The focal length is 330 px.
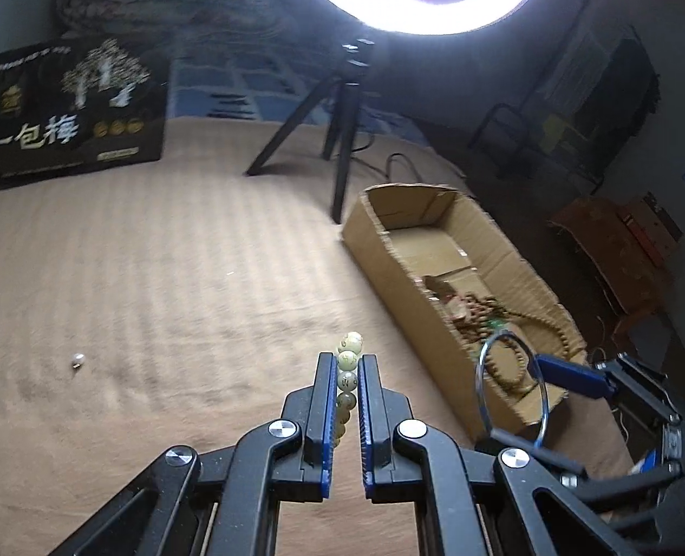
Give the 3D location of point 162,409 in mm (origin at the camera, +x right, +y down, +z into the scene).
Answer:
(-118, 86, 184)

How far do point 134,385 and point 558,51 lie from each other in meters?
2.107

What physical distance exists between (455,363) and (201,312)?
19.9cm

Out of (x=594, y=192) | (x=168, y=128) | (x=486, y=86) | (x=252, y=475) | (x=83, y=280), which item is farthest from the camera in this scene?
(x=594, y=192)

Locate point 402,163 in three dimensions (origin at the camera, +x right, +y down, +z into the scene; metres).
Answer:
(0.098, -0.189, 0.522)

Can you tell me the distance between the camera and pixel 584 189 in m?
2.400

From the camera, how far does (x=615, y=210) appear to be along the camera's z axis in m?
1.418

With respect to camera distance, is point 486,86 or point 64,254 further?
point 486,86

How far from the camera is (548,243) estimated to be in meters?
1.399

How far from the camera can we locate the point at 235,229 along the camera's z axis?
1.009 ft

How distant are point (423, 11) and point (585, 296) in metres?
1.467

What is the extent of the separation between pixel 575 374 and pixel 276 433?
17.3 centimetres

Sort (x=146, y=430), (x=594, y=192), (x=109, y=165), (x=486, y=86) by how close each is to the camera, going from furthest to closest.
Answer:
(x=594, y=192), (x=486, y=86), (x=109, y=165), (x=146, y=430)

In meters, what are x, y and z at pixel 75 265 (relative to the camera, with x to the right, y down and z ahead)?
(-0.225, -0.010, 0.215)

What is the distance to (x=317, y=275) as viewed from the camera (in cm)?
30.8

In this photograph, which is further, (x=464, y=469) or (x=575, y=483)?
(x=575, y=483)

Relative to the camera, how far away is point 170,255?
261 millimetres

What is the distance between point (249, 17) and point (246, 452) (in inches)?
42.57

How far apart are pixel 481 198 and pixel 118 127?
1.416 meters

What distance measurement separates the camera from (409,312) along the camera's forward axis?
10.88 inches

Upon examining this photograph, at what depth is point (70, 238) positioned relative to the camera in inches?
8.93

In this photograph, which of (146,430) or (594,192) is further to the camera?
(594,192)

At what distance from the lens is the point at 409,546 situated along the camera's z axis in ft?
0.573
